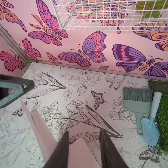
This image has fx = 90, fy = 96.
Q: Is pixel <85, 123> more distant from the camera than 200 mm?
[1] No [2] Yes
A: 2
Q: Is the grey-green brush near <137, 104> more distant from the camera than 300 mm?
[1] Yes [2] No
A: 1
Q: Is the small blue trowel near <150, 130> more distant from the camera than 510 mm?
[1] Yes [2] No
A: 2
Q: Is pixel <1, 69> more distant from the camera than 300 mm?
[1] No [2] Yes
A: 2
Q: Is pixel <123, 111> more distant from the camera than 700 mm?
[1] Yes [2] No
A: 2
